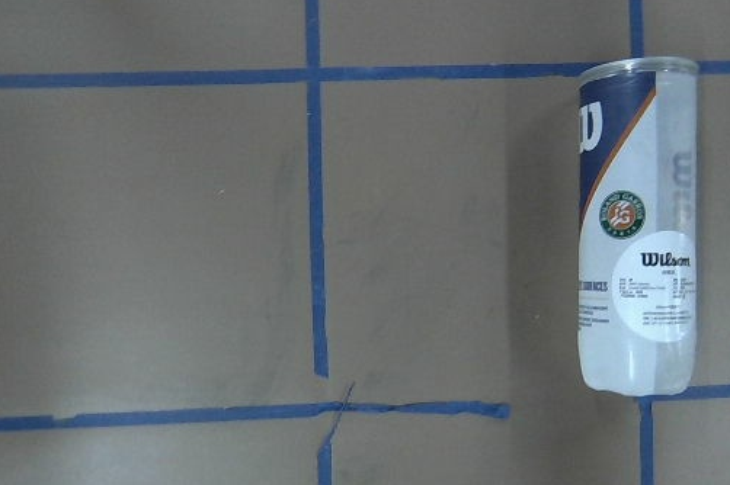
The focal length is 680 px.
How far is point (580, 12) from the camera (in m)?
0.488
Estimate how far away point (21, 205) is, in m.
0.471
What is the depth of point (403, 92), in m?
0.483
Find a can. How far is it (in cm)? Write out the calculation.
Pixel: (637, 106)
Edges: (637, 395), (639, 58)
Apparent size = sqrt((639 - 637)**2 + (395 - 58)**2) = 337 px
Real size ~ 21.3 cm
Depth = focal length * real size / apparent size = 680 * 21.3 / 337 = 43.0 cm
